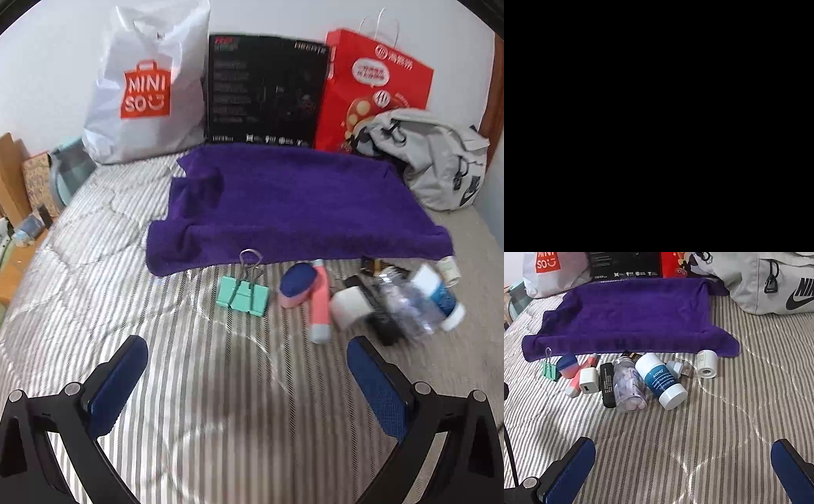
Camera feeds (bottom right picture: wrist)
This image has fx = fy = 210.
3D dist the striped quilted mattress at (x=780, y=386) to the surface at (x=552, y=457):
13.5 inches.
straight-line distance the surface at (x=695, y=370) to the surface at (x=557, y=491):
10.4 inches.
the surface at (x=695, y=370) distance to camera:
12.1 inches.
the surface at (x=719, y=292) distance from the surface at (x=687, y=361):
8.7 inches.
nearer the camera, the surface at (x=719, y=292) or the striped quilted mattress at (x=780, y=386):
The striped quilted mattress at (x=780, y=386).
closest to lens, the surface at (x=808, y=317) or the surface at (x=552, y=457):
The surface at (x=552, y=457).
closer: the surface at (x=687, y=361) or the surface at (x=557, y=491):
The surface at (x=557, y=491).
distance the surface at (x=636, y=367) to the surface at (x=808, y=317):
16.2 inches.
